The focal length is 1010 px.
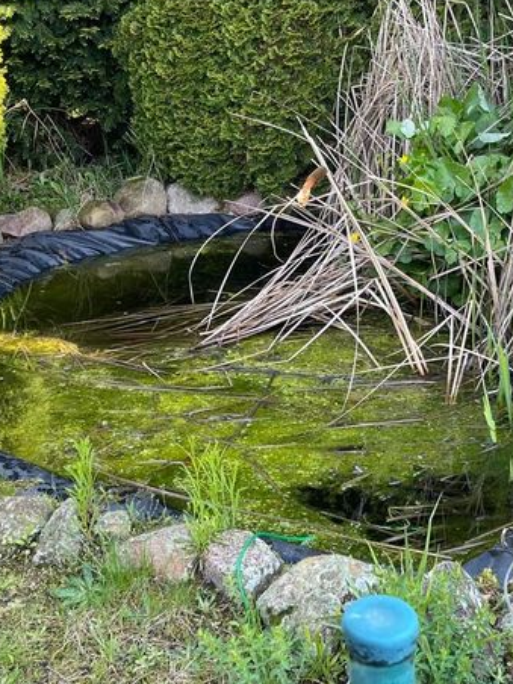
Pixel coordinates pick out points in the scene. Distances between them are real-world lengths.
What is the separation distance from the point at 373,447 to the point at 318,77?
2.30 metres

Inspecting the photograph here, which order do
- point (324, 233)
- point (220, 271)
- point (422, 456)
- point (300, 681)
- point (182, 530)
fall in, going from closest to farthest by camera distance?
point (300, 681) → point (182, 530) → point (422, 456) → point (324, 233) → point (220, 271)

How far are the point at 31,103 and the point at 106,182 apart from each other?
0.62 metres

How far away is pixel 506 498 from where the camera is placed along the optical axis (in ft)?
7.45

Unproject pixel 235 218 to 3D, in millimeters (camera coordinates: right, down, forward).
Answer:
(-93, -557, 4555)

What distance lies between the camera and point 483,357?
8.48 ft

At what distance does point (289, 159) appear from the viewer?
14.9 ft

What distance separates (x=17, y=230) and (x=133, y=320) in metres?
1.06

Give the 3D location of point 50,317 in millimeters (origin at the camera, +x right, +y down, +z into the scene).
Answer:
(-732, -90, 3654)

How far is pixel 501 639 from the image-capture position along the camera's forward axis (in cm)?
169

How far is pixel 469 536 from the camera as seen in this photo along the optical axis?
215 centimetres

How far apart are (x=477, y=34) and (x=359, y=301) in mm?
938

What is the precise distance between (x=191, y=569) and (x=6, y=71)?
356 centimetres

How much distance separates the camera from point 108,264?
4.21 m

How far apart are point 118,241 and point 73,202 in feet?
1.04

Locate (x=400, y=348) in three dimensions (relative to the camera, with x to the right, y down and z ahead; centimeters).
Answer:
(44, 2, 304)

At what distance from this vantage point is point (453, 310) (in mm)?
2735

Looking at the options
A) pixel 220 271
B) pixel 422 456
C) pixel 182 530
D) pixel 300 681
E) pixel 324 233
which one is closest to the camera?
pixel 300 681

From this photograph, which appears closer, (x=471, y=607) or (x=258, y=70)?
(x=471, y=607)

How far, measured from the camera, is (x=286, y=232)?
4507mm

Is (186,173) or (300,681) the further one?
(186,173)

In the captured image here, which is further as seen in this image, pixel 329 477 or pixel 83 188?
pixel 83 188

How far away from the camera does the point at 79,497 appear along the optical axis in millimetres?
2151
